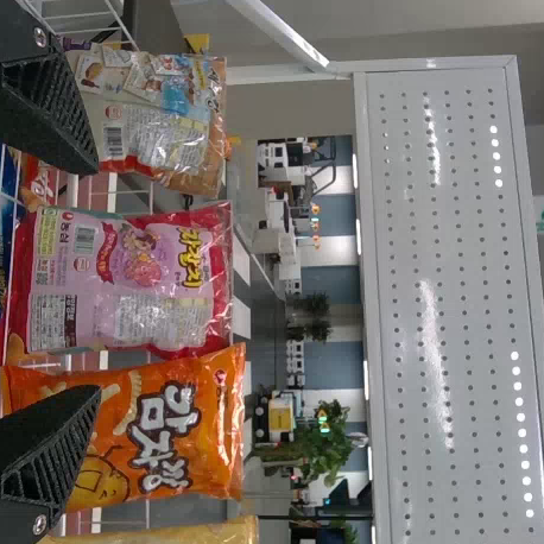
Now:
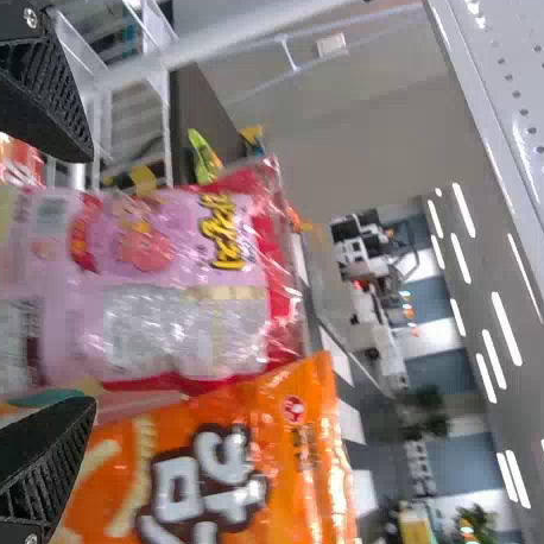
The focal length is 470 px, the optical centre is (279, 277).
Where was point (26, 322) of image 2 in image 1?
[66, 310]
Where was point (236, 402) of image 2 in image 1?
[188, 369]
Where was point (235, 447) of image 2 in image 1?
[186, 395]
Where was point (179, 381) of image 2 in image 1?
[154, 349]
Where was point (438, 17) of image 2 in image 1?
[358, 125]
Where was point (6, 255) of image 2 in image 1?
[54, 265]
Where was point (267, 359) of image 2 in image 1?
[207, 339]
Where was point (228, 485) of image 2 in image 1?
[180, 414]
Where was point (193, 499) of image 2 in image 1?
[159, 419]
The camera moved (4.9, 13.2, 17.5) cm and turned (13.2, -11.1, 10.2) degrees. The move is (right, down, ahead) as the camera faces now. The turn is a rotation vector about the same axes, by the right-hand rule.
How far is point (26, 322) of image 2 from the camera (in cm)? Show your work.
Same point in image 1: (66, 310)
Lens distortion: small
With the camera's turn undone = (66, 310) rotated by (-13.2, 11.1, -10.2) degrees = (179, 446)
Disparity in x = 179 - 26 = 153 px
Pixels from centre = 179 - 279 = -100 px
Depth = (focal length · move right - pixels from centre · move ahead) / disparity = (470 · 4.9 - (-100) · 17.5) / 153 = (2303 - (-1750)) / 153 = 4053 / 153 = 26.5 cm
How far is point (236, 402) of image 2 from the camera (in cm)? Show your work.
Same point in image 1: (188, 369)
Lens distortion: small
With the camera's turn undone = (188, 369) rotated by (-13.2, 11.1, -10.2) degrees = (305, 494)
Disparity in y = 494 - 402 = 92 px
Pixels from centre = 494 - 277 = 217 px
Depth = (focal length · move down - pixels from centre · move ahead) / disparity = (470 · 13.2 - 217 · 17.5) / 92 = (6204 - 3797.5) / 92 = 2406.5 / 92 = 26.2 cm
